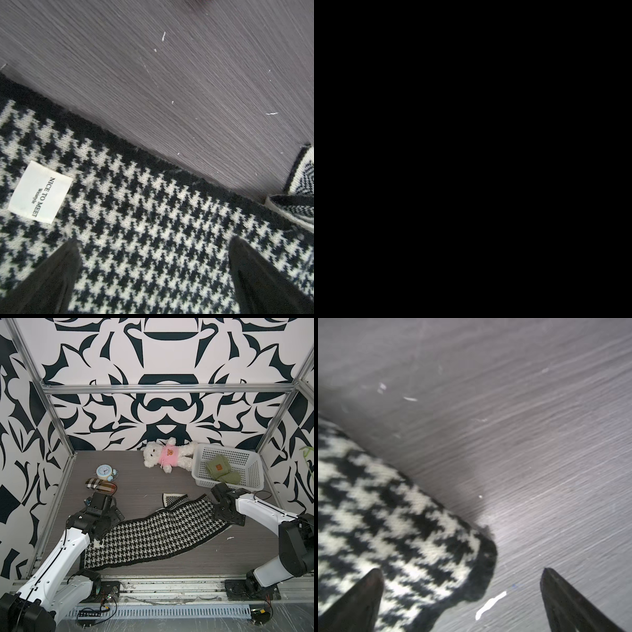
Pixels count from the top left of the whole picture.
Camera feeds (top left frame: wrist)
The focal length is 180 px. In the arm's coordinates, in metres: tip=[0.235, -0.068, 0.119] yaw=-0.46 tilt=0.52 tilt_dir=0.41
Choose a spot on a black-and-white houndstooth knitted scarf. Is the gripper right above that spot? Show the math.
Black-and-white houndstooth knitted scarf: pixel (140, 217)
Going straight down, the gripper lands at: (117, 193)
Gap right in the image ≈ 0.026 m
Gap up in the image ≈ -0.030 m
Image right, in the arm's axes = (cos(yaw), sin(yaw)) = (cos(-0.46), sin(-0.46)) = (0.896, -0.444)
Image up, in the arm's axes = (-sin(yaw), cos(yaw)) = (0.444, 0.896)
Move = gap right × image right + gap up × image up = 0.026 × (0.896, -0.444) + (-0.030) × (0.444, 0.896) = (0.010, -0.038) m
Target = tip + move = (0.235, -0.068) + (0.010, -0.038) = (0.245, -0.106) m
Length of the move = √(0.010² + (-0.038)²) = 0.039 m
Lined up (within 0.02 m)? 0.039 ≥ 0.02, so no
